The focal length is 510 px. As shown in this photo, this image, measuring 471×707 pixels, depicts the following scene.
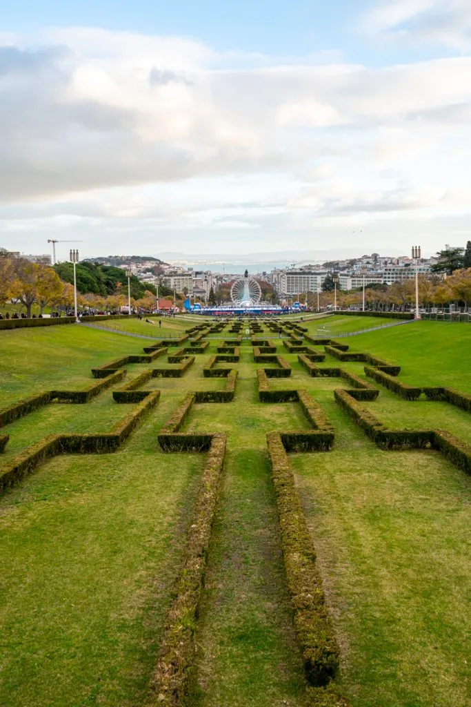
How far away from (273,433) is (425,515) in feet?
16.0

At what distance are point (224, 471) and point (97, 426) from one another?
234 inches

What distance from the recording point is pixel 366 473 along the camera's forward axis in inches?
467

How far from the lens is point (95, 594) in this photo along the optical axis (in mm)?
7156

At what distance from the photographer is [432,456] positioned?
13188 mm

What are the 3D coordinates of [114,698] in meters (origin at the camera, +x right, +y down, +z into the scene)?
(-1.26, 3.59, 5.32)

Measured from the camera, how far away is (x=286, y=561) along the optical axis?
24.1ft

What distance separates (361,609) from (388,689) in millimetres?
1356

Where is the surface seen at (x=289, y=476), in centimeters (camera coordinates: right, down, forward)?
(110, 252, 1048)

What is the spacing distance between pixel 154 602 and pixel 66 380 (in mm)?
19166

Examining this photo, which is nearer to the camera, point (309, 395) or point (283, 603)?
point (283, 603)

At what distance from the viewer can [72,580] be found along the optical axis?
7520 millimetres

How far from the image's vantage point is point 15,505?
1023 centimetres

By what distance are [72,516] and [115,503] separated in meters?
0.88

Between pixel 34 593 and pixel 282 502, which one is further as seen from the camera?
pixel 282 502

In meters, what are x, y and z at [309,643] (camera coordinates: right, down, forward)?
(0.81, 3.16, 5.57)

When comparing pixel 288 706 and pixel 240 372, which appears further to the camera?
pixel 240 372

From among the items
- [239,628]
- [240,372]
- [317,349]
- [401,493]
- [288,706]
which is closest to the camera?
[288,706]

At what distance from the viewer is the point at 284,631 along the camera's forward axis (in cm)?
633

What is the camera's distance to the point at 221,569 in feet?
25.4

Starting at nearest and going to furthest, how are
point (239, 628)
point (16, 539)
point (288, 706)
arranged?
point (288, 706)
point (239, 628)
point (16, 539)

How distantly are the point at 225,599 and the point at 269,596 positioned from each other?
60 centimetres

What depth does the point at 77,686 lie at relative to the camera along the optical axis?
551cm
